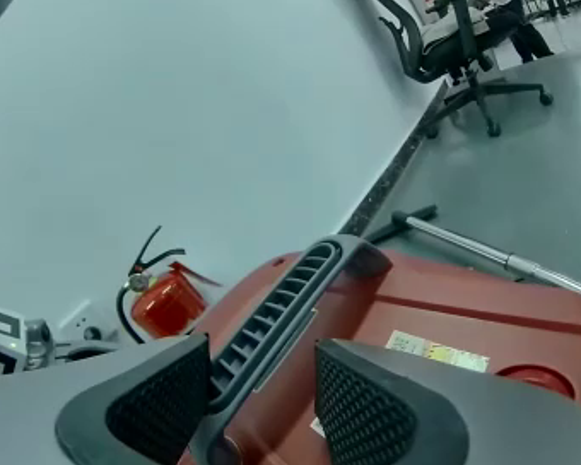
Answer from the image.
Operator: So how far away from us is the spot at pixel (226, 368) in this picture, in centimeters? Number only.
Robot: 10.5
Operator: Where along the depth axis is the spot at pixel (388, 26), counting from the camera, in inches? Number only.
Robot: 40.7
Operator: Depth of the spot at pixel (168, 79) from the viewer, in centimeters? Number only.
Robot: 52.3
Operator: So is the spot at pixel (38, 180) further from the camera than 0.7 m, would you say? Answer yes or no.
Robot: No
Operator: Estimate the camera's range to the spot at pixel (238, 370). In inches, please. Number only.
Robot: 4.1
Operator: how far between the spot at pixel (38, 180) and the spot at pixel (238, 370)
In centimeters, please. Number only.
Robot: 56.0
